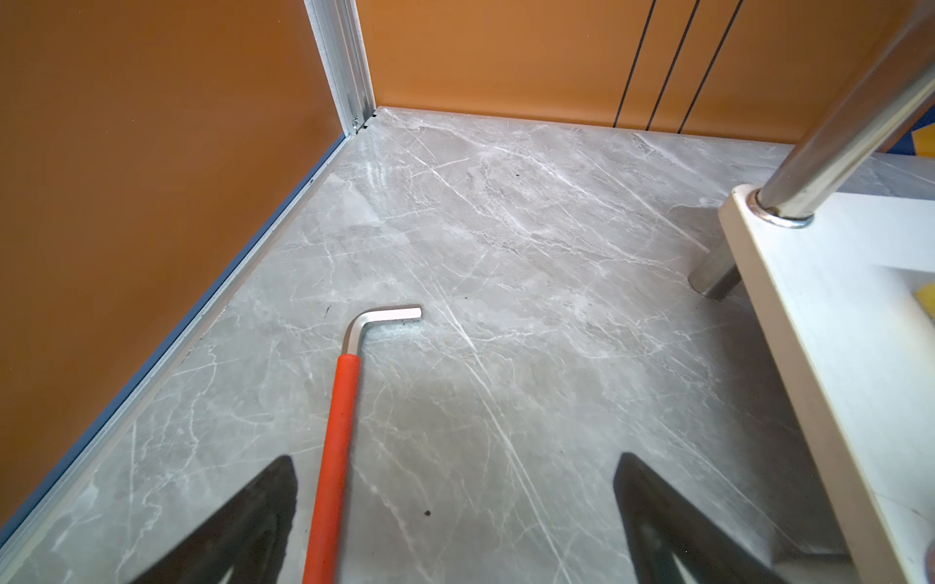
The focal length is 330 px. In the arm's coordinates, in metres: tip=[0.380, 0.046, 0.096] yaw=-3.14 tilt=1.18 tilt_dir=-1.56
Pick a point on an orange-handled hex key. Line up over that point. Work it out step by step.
Orange-handled hex key: pixel (332, 479)
Going straight down, the gripper lands at: (460, 517)
Gap right in the image ≈ -0.062 m
Gap up in the image ≈ 0.013 m
Image right, in the arm's axes = (cos(yaw), sin(yaw)) = (cos(-3.14), sin(-3.14)) = (-1.000, -0.002)
Image up, in the arm's axes = (-sin(yaw), cos(yaw)) = (0.002, -1.000)
Move = gap right · image right + gap up · image up = -0.062 · (-1.000, -0.002) + 0.013 · (0.002, -1.000) = (0.062, -0.013) m
New position = tip + move = (0.380, 0.046) + (0.062, -0.013) = (0.442, 0.033) m
Distance to move = √(0.062² + (-0.013)²) = 0.063 m
Lined up before moving (within 0.02 m)? 0.063 ≥ 0.02, so no
